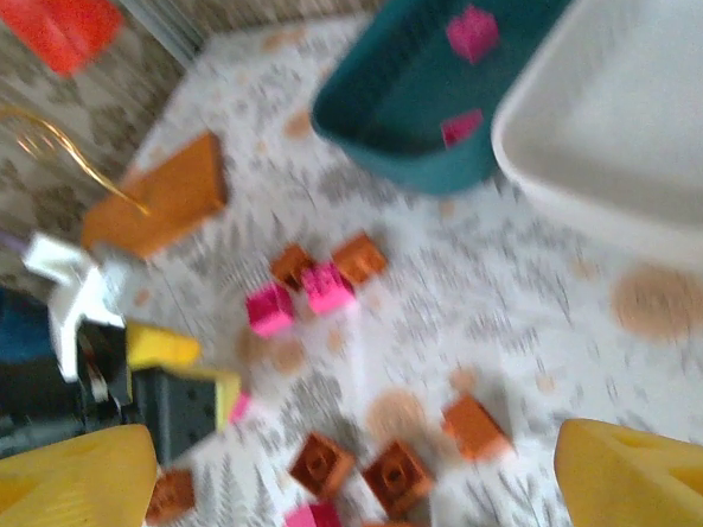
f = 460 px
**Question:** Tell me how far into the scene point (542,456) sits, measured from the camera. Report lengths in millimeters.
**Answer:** 257 mm

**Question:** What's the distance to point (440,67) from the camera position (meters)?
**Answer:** 0.427 m

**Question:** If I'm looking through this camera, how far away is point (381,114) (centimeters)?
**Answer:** 43.4 cm

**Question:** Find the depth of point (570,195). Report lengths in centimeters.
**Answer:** 24.7 cm

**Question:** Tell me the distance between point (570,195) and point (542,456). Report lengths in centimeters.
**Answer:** 14.5 cm

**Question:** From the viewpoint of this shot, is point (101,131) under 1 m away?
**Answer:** yes

